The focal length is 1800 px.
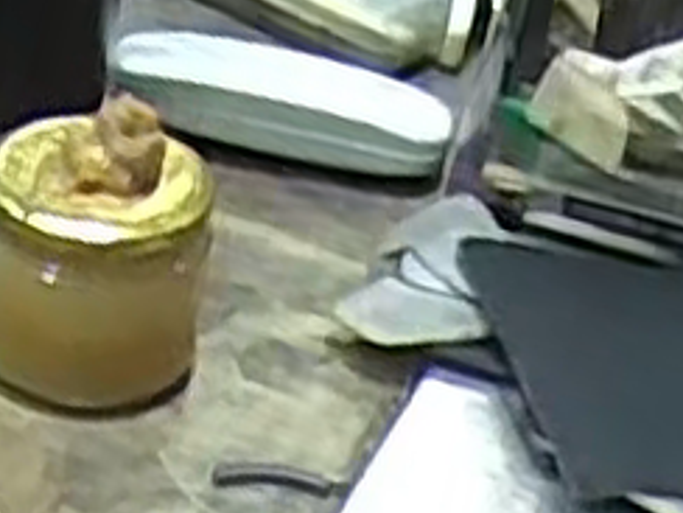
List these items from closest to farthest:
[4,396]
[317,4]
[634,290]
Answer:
1. [4,396]
2. [634,290]
3. [317,4]

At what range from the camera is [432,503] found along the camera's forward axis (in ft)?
2.073

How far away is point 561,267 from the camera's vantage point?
30.07 inches

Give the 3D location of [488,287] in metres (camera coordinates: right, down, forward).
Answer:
(0.057, 0.012, 0.715)

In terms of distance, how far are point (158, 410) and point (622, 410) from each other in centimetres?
16.7

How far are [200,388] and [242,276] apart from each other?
7.5 centimetres

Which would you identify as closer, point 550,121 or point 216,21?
point 550,121

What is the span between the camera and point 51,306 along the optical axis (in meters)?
0.628

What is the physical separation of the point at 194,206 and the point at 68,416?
0.293 ft

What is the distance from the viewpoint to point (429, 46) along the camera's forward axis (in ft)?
3.045

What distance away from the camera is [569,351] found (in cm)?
68.4

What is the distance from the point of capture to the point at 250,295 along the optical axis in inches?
28.83

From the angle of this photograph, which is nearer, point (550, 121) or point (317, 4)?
point (550, 121)

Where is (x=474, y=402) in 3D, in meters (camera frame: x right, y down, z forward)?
(0.050, 0.055, 0.689)

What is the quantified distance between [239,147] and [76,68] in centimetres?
9.6

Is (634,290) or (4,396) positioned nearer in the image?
(4,396)

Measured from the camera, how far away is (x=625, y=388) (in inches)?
26.36

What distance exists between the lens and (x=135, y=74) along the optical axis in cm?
79.6

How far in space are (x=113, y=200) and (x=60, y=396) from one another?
8.1 centimetres

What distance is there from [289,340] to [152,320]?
0.267 ft

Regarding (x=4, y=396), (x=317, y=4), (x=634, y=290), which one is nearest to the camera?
(x=4, y=396)

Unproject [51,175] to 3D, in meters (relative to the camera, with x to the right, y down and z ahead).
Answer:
(-0.102, -0.028, 0.626)

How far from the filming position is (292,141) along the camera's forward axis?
2.643ft
